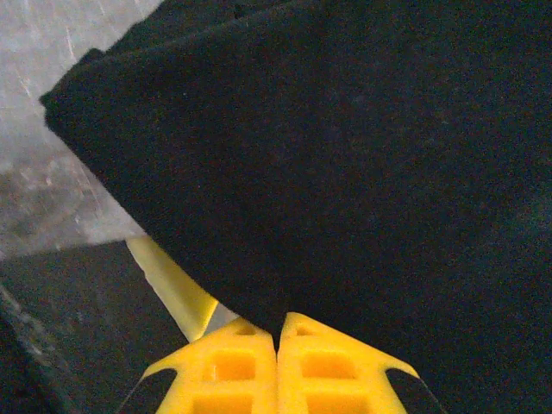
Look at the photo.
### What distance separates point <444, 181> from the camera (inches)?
About 6.2 inches

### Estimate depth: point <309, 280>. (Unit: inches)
About 5.9 inches

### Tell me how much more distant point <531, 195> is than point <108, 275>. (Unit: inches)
About 2.6 inches

